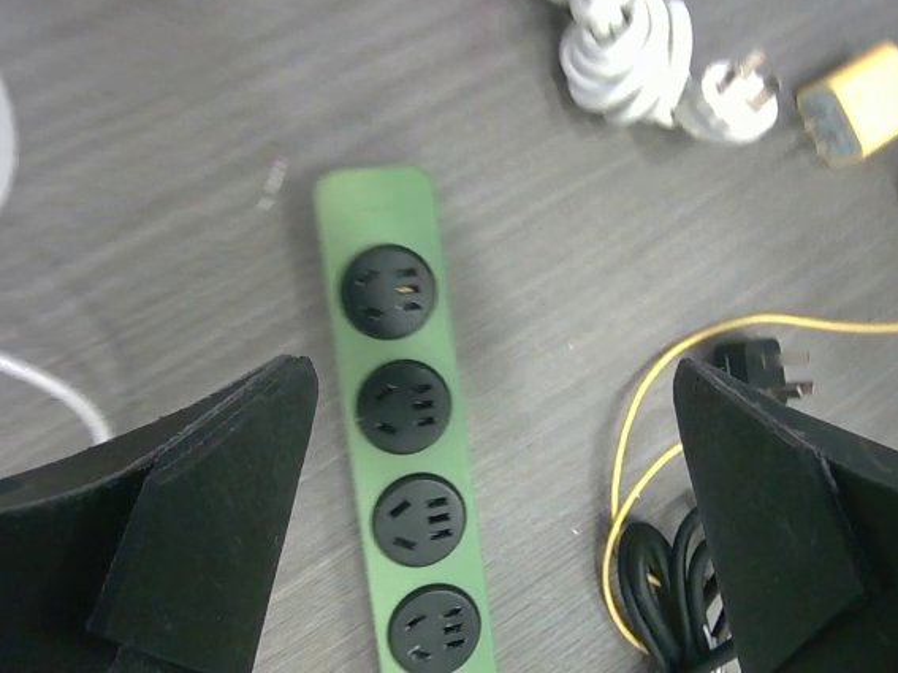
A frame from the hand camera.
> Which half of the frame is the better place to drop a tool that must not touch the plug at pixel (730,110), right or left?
left
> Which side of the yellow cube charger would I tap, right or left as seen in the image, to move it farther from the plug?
left
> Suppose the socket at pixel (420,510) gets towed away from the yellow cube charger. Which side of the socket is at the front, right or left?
left
